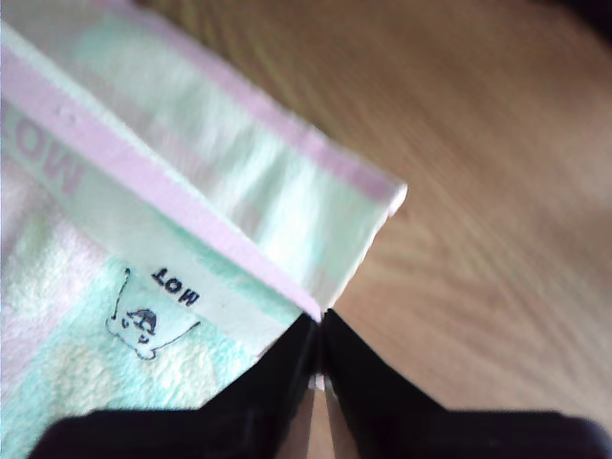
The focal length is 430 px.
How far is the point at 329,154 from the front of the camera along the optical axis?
0.693 ft

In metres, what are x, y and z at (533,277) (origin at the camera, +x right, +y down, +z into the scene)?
(0.104, 0.022, 0.205)

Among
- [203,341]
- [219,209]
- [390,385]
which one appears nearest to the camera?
[390,385]

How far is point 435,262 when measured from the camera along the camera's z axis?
203 mm

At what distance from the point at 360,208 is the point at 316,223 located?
22 millimetres

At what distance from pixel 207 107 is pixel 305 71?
2.07 inches

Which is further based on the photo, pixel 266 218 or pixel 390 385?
pixel 266 218

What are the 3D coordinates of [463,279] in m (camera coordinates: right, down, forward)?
(0.070, 0.022, 0.202)

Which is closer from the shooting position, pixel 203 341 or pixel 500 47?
pixel 203 341

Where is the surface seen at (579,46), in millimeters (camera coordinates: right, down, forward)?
(145, -101, 235)

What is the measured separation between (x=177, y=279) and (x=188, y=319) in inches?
0.66

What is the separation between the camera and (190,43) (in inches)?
8.63

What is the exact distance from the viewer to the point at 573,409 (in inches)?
7.58

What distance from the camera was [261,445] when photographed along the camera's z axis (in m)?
0.061

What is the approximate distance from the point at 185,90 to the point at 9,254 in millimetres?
107

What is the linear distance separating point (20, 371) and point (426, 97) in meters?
0.220

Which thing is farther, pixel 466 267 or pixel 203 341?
pixel 466 267

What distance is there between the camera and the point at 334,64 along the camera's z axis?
0.222m

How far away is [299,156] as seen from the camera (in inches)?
8.27

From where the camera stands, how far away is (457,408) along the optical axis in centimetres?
18.9

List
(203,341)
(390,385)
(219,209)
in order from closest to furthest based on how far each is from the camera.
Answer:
(390,385) < (203,341) < (219,209)

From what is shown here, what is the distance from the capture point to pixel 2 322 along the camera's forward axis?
6.78 inches
